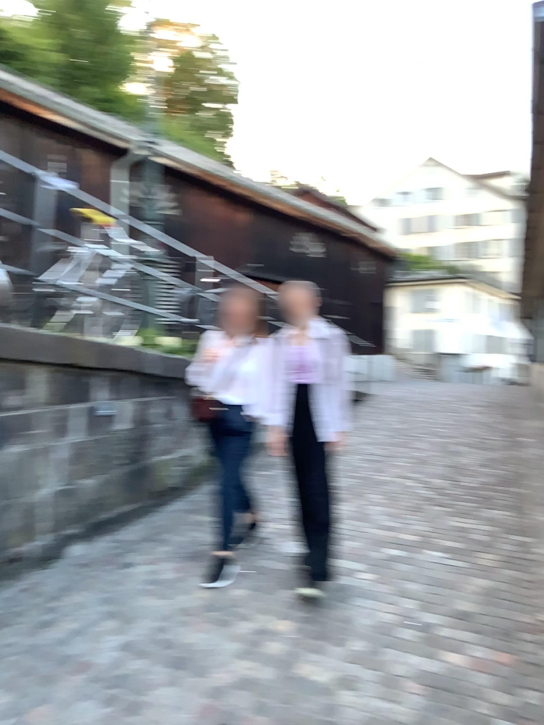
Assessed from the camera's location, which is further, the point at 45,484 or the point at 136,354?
the point at 136,354

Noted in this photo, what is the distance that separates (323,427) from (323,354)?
0.42 meters

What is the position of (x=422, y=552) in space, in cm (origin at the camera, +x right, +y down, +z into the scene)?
(96, 126, 382)

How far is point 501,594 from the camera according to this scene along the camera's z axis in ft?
10.7

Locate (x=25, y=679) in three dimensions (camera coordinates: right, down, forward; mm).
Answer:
(-996, 1320, 2445)

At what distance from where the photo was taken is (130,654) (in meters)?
2.65

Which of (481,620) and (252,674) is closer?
(252,674)

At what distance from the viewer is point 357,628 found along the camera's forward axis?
2877mm

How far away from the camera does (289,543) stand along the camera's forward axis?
3.94 metres

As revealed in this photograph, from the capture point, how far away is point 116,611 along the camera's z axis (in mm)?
3008

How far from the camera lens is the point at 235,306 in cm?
363

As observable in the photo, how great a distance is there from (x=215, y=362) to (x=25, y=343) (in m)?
1.07

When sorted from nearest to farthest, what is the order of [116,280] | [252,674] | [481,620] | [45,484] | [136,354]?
[252,674] → [481,620] → [45,484] → [136,354] → [116,280]

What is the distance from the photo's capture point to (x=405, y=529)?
423 cm

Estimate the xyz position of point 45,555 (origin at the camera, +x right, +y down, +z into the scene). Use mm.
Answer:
(-1327, 1181, 3545)

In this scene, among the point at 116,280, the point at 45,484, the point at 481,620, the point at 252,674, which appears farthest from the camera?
the point at 116,280

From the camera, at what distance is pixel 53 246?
12.6 feet

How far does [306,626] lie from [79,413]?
1905 mm

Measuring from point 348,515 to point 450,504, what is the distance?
2.83 ft

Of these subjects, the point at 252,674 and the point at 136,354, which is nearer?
the point at 252,674

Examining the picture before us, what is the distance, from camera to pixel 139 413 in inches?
176

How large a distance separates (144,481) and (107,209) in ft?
6.69

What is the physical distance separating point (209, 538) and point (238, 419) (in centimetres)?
98
